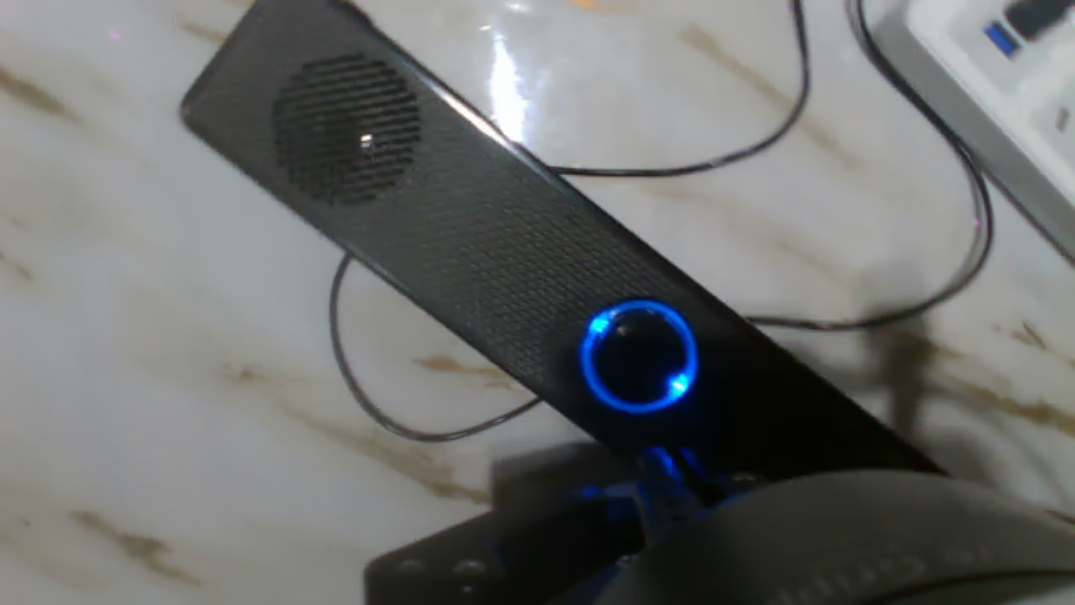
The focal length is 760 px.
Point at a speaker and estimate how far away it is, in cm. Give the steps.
Location: (314, 103)
Edge pixels: (497, 363), (610, 219)
Size in pixels = sqrt((610 - 497)**2 + (363 - 219)**2) = 183 px
Actual size ~ 5.7 cm
Depth = focal length * actual size / size in pixels = 760 * 5.7 / 183 = 23.7 cm
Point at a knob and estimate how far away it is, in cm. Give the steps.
Location: (640, 350)
Edge pixels: (580, 357), (696, 357)
Size in pixels = 696 - 580 = 116 px
Actual size ~ 3.6 cm
Depth = focal length * actual size / size in pixels = 760 * 3.6 / 116 = 23.6 cm
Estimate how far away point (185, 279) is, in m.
0.291
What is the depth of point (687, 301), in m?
0.237
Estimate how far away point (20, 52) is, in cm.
28.2
